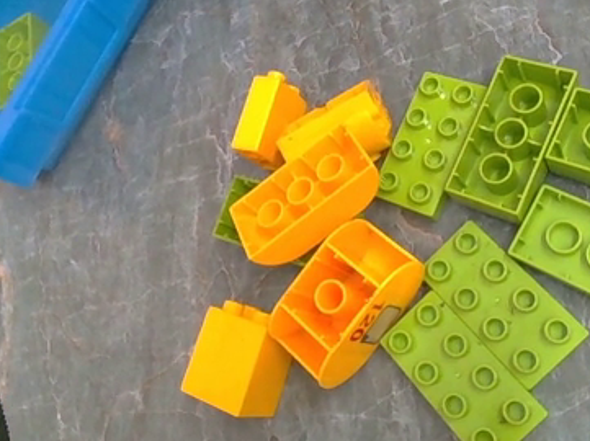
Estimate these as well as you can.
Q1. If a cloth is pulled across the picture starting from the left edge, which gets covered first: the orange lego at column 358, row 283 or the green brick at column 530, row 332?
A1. the orange lego

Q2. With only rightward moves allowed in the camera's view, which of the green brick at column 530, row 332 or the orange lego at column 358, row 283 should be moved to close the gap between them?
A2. the orange lego

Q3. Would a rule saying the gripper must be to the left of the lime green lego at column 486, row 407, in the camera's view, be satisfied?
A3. yes

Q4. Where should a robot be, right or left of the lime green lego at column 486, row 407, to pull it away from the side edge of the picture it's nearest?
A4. left

